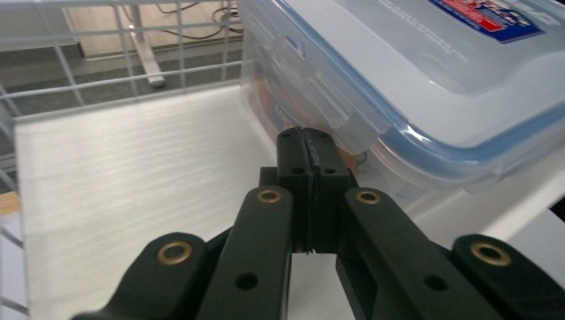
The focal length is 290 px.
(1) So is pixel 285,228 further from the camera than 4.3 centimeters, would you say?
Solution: yes
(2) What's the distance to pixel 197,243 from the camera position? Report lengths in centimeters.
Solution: 6.4 centimeters
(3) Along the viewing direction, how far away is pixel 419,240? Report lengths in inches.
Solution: 2.4 inches
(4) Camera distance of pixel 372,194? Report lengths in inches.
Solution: 2.9 inches
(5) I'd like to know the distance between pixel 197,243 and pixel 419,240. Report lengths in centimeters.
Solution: 4.8 centimeters
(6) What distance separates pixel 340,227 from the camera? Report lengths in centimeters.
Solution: 8.0 centimeters
